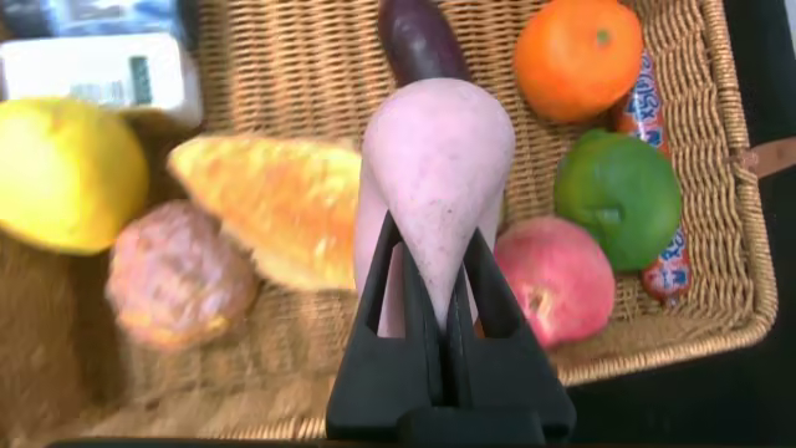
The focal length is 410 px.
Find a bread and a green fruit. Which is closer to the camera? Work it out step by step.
Bread: at (275, 186), depth ≈ 19.2 cm
Green fruit: at (617, 187), depth ≈ 21.8 cm
Depths: 19.2 < 21.8
Closer to the camera: bread
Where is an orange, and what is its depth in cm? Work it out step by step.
Pixel: (578, 47)
Edge pixels: (514, 61), (639, 61)
Size in pixels = 639 - 514 = 125 px
Physical size ≈ 7.0 cm
Depth = focal length · physical size / size in pixels = 410 · 7.0 / 125 = 23.0 cm
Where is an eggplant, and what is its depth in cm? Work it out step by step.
Pixel: (421, 47)
Edge pixels: (380, 44), (455, 37)
Size in pixels = √((455 - 380)² + (44 - 37)²) = 75 px
Physical size ≈ 4.3 cm
Depth = focal length · physical size / size in pixels = 410 · 4.3 / 75 = 23.5 cm
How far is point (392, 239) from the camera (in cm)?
10.9
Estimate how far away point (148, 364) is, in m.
0.233
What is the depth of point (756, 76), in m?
0.295
